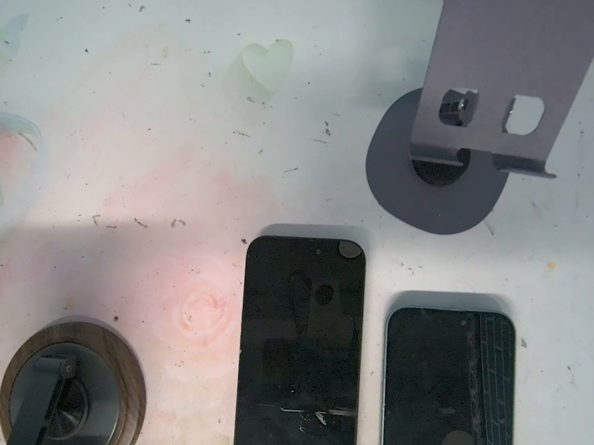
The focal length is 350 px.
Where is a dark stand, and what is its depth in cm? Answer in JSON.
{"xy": [418, 207], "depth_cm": 21.6}
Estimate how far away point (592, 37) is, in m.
0.129
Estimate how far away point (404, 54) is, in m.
0.224
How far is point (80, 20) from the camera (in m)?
0.246
